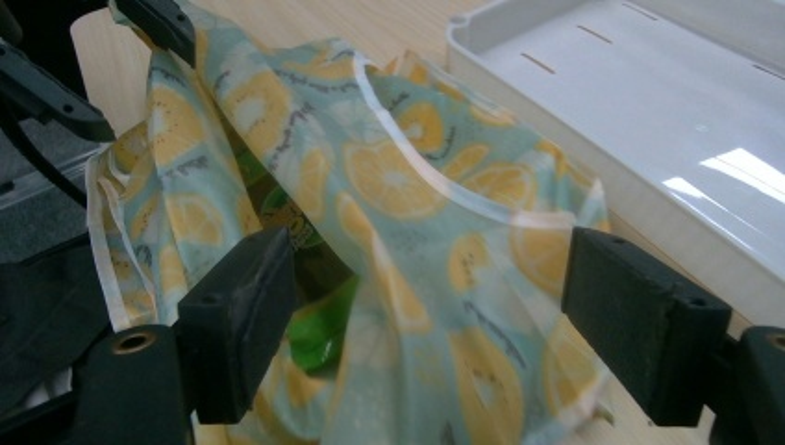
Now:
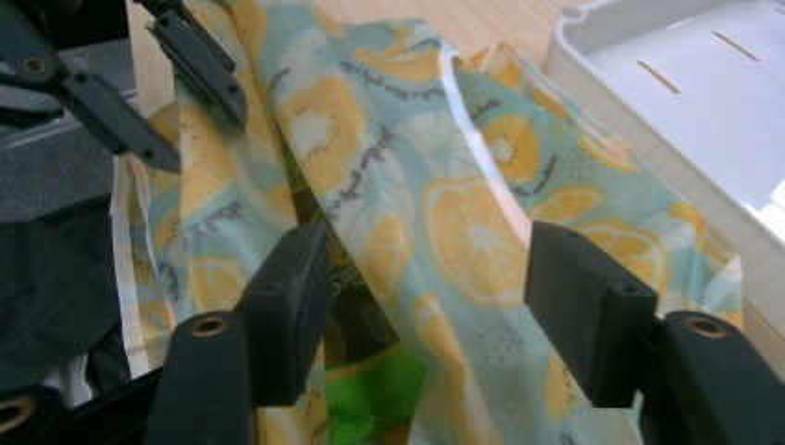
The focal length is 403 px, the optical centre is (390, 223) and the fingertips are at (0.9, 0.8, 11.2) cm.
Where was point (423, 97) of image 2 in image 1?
[340, 90]
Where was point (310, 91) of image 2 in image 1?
[247, 84]
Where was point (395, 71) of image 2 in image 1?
[316, 73]
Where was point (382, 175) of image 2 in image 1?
[306, 128]
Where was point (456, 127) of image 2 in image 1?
[368, 108]
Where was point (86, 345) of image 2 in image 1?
[69, 359]
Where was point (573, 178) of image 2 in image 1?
[468, 140]
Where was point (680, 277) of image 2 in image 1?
[544, 190]
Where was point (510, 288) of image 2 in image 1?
[416, 208]
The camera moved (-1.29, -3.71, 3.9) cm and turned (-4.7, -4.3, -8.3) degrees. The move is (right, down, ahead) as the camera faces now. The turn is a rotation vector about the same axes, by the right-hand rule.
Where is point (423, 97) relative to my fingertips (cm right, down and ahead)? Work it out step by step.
Same point in image 1: (340, 90)
Lens distortion: small
Without the rotation = (340, 90) rotated by (4.7, 4.3, 8.3) degrees = (392, 49)
Parallax in y = 49 - 97 = -48 px
Pixels from centre = 49 - 223 = -174 px
Depth = (focal length * move down - pixels from centre * move ahead) / parallax = (403 * (-3.71) - (-174) * 3.9) / (-48) = (-1495.13 - (-678.6)) / (-48) = -816.53 / (-48) = 17.0 cm
Right of the camera = (x - centre x) * depth / focal length = (423 - 390) * 17.0 / 403 = 1.4 cm
Down from the camera = (y - centre y) * depth / focal length = (97 - 223) * 17.0 / 403 = -5.3 cm
Offset = (right, down, depth) - fingertips = (1.4, -5.3, 17.0) - (0.9, 0.8, 11.2) = (0.5, -6.1, 5.8) cm
Between the fingers? no
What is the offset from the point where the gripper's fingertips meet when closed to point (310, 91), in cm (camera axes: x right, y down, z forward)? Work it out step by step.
Same point in image 1: (247, 84)
Lens distortion: small
Without the rotation = (247, 84) rotated by (4.7, 4.3, 8.3) degrees = (300, 32)
Parallax in y = 32 - 91 = -59 px
Pixels from centre = 32 - 223 = -191 px
Depth = (focal length * move down - pixels from centre * move ahead) / parallax = (403 * (-3.71) - (-191) * 3.9) / (-59) = (-1495.13 - (-744.9)) / (-59) = -750.23 / (-59) = 12.7 cm
Right of the camera = (x - centre x) * depth / focal length = (310 - 390) * 12.7 / 403 = -2.5 cm
Down from the camera = (y - centre y) * depth / focal length = (91 - 223) * 12.7 / 403 = -4.2 cm
Offset = (right, down, depth) - fingertips = (-2.5, -4.2, 12.7) - (0.9, 0.8, 11.2) = (-3.4, -5.0, 1.5) cm
Between the fingers? no
